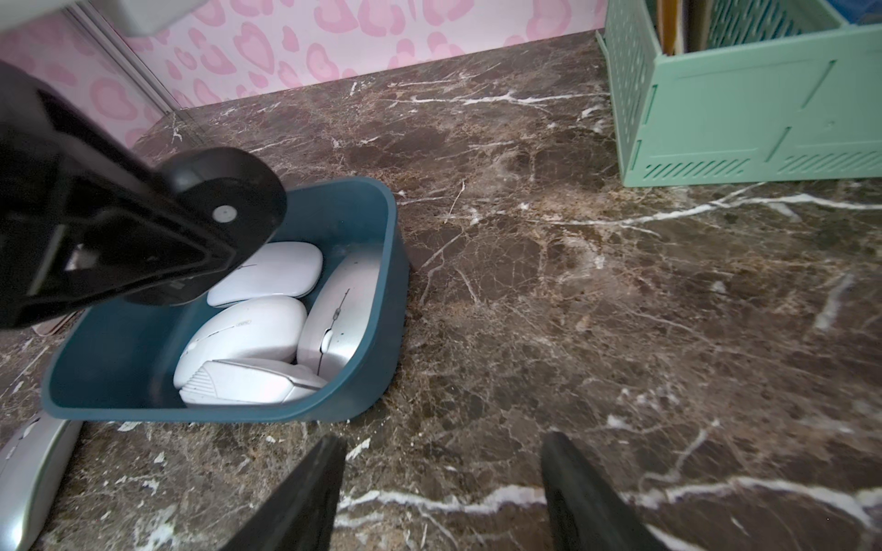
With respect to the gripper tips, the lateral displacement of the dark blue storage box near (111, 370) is 252 mm left.
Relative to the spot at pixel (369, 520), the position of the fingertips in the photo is higher.
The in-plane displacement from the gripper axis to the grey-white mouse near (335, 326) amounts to 73 mm left and 37 mm down.
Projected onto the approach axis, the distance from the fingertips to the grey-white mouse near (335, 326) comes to 115 mm.
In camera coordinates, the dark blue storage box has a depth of 237 mm.
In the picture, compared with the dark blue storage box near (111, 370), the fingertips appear lower.
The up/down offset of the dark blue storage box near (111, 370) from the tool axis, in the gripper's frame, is 78 mm down.
